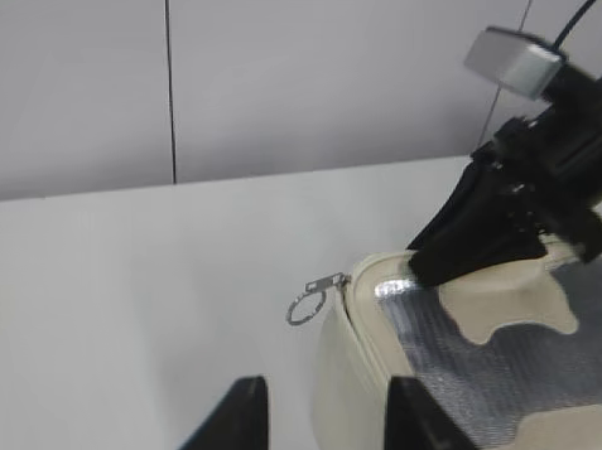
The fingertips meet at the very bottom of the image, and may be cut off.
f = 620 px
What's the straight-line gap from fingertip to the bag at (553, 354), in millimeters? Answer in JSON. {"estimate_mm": 238}
